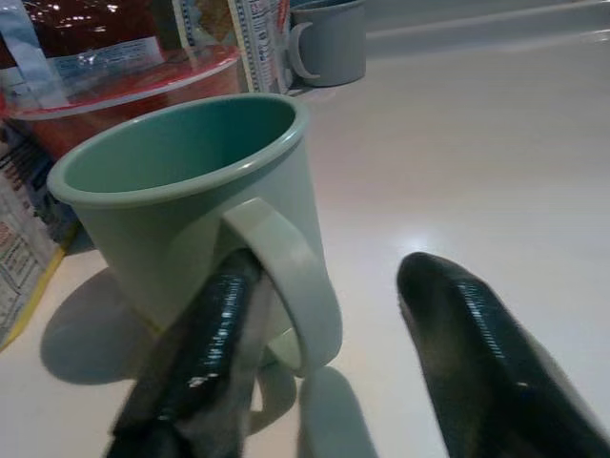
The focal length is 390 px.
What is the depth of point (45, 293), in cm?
20.8
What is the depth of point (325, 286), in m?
0.096
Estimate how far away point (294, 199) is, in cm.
12.8
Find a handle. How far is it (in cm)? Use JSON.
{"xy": [293, 266], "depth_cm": 9.3}
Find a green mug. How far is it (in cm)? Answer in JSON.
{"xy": [193, 181], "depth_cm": 10.0}
